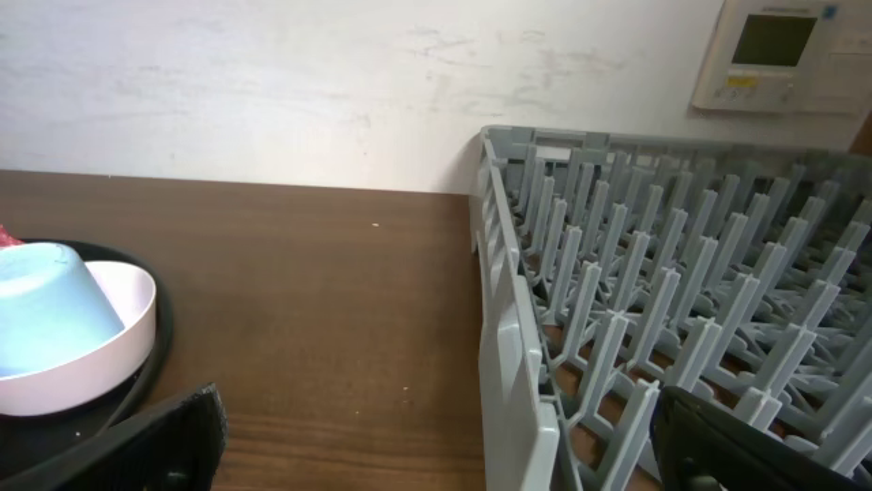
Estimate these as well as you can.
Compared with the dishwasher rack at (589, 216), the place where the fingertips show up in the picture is lower.
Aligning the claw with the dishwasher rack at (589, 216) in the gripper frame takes 18 centimetres to the right and 11 centimetres down.
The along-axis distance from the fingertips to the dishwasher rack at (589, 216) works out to 40 centimetres.
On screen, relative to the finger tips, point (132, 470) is lower.
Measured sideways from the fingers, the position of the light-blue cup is 23 centimetres to the left.
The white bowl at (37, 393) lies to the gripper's left.
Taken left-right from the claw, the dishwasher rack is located 18 centimetres to the right.
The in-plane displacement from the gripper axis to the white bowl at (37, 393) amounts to 23 centimetres to the left and 12 centimetres down.
